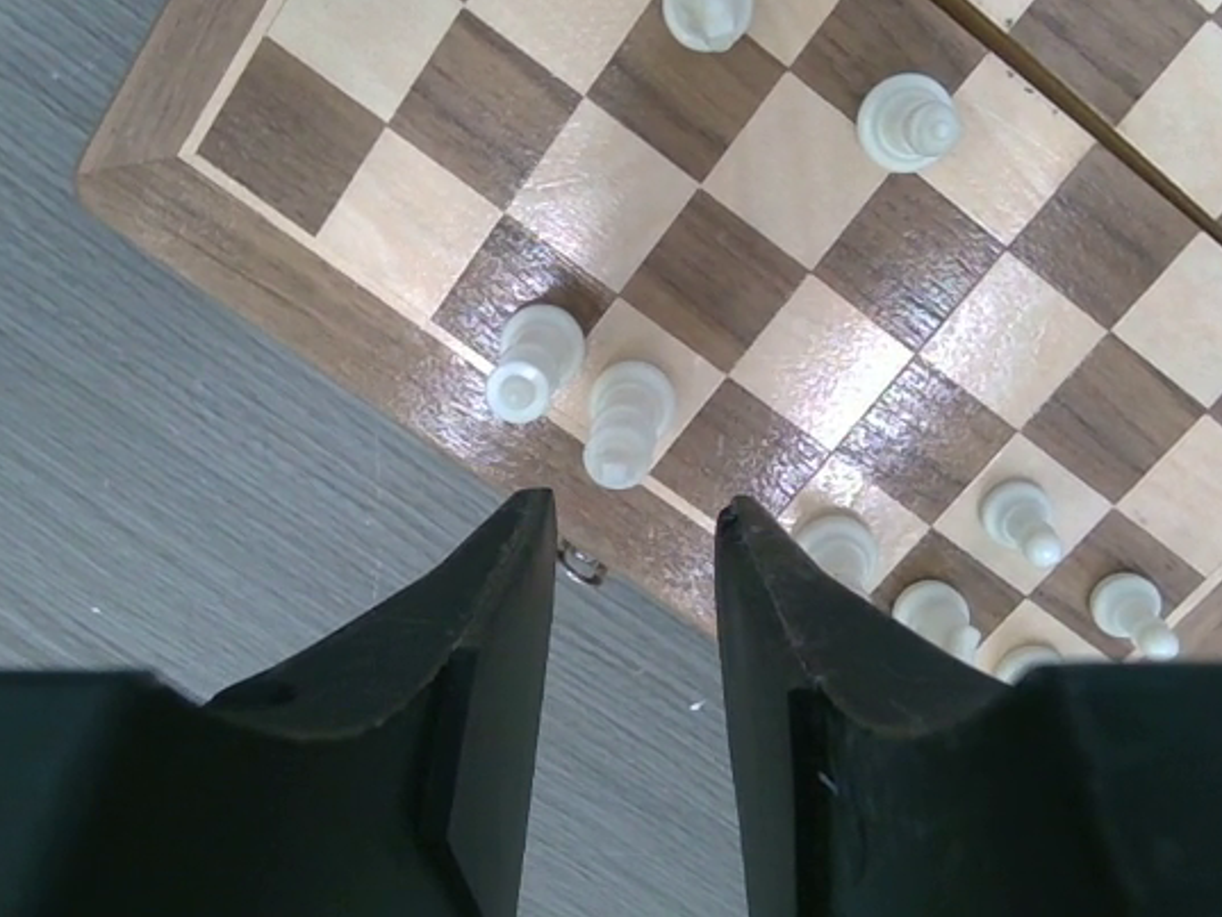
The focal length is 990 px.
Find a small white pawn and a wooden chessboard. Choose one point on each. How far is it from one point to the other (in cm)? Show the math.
Small white pawn: at (1125, 601), depth ≈ 22.9 cm
Wooden chessboard: at (422, 142), depth ≈ 21.0 cm
Gap across the image ≈ 19.0 cm
Depth gap = 22.9 - 21.0 = 1.9 cm
Total distance = sqrt(gap across the image^2 + depth gap^2) = sqrt(19.0^2 + 1.9^2) = 19.1 cm
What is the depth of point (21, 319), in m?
0.251
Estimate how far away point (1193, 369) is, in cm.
21.9
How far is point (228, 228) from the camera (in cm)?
21.7
